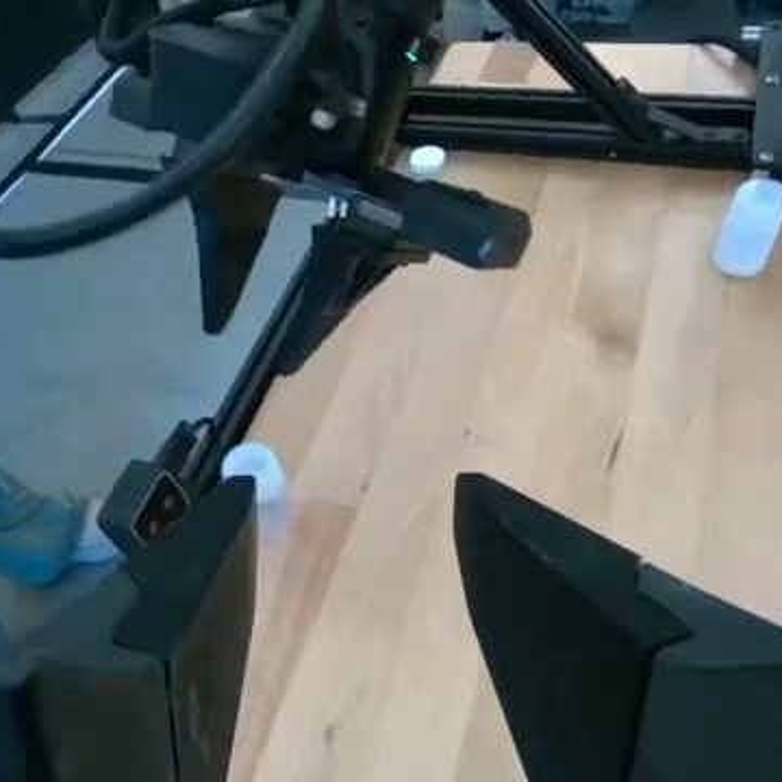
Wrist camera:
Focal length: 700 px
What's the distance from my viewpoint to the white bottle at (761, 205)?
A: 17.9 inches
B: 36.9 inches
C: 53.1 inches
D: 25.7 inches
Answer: A
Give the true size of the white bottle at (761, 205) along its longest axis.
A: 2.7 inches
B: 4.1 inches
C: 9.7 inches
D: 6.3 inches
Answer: A
